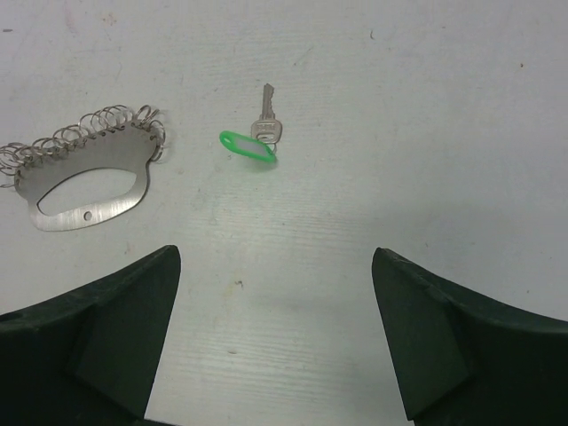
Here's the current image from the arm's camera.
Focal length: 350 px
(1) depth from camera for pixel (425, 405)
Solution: Around 9.7 cm.
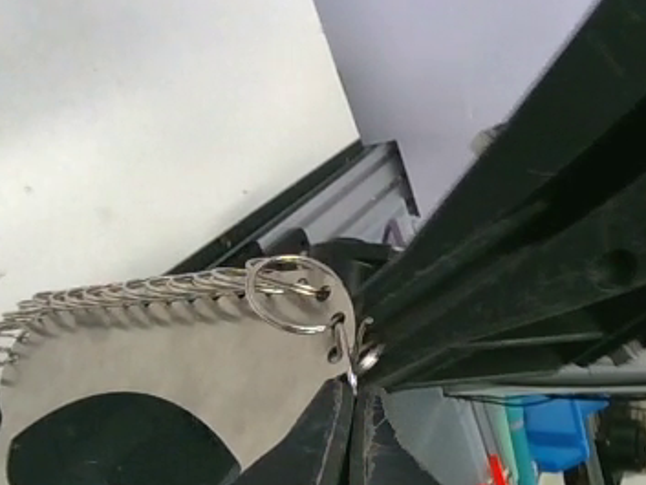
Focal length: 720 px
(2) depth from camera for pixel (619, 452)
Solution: Around 136.2 cm.
